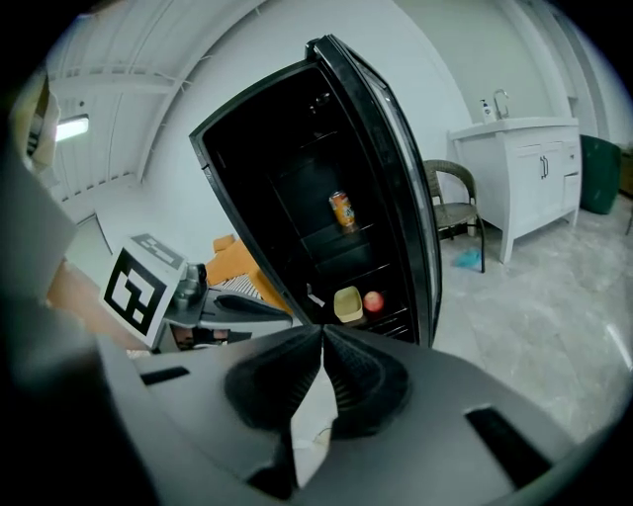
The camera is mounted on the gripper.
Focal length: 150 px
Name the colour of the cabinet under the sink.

The cabinet under the sink is white.

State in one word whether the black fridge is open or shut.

Open

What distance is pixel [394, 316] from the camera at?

~52.2 centimeters

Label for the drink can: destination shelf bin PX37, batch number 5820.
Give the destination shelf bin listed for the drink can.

The destination shelf bin for the drink can is PX37.

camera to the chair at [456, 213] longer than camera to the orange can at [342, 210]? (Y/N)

Y

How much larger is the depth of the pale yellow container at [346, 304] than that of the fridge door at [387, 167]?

~38.6 centimeters

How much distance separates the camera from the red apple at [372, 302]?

~53.0 centimeters

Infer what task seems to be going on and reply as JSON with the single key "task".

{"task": "using a gripper to take items from or place items in a small fridge"}

